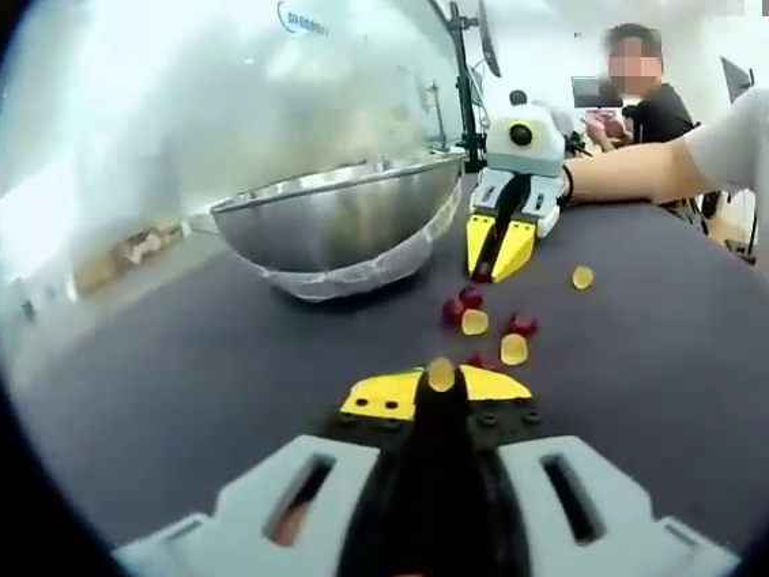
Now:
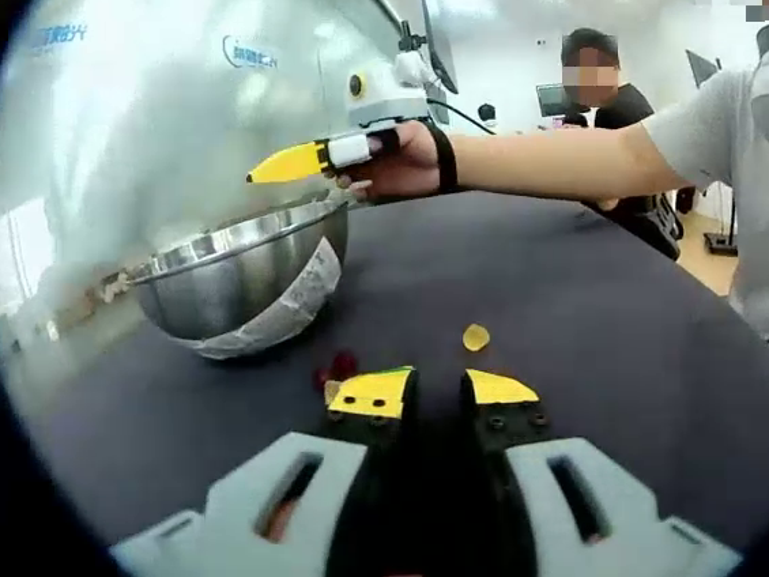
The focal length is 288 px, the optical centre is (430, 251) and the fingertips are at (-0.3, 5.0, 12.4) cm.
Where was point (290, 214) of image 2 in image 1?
[389, 163]
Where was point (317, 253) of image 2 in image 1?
[444, 195]
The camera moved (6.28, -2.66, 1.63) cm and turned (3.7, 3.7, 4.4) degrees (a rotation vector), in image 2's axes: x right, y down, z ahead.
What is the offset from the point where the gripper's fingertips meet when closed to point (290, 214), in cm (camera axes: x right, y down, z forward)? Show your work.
Same point in image 1: (389, 163)
Lens distortion: too large to triangulate
Depth ~ 27.8 cm
Right of the camera ~ -14.8 cm
Down from the camera ~ -4.0 cm
From the fingertips = (right, down, depth) - fingertips = (-14.8, -4.0, 27.8) - (-0.3, 5.0, 12.4) = (-14.5, -9.0, 15.4) cm
Between the fingers? no
